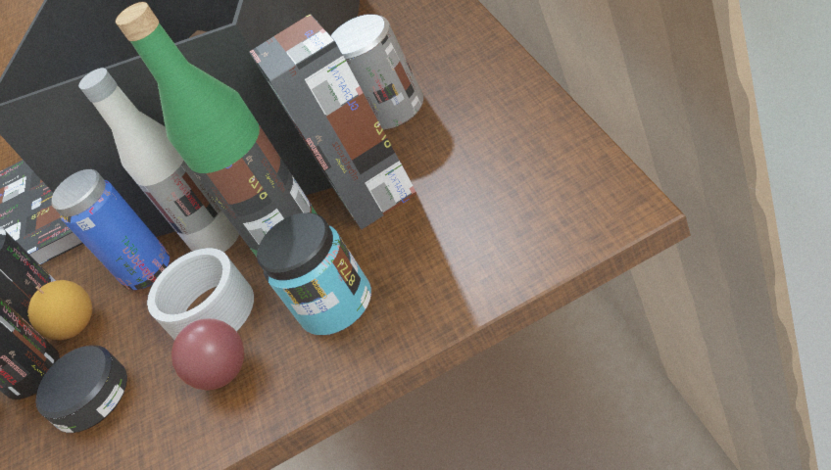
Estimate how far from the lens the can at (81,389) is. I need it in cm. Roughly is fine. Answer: 89 centimetres
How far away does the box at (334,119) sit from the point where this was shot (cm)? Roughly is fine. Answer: 87 centimetres
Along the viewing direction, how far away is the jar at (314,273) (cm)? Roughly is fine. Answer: 81 centimetres
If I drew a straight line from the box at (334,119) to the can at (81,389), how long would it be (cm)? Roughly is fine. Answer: 35 centimetres
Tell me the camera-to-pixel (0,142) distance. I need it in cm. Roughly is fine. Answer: 140 centimetres
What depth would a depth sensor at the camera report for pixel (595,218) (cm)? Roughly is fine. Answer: 84 centimetres
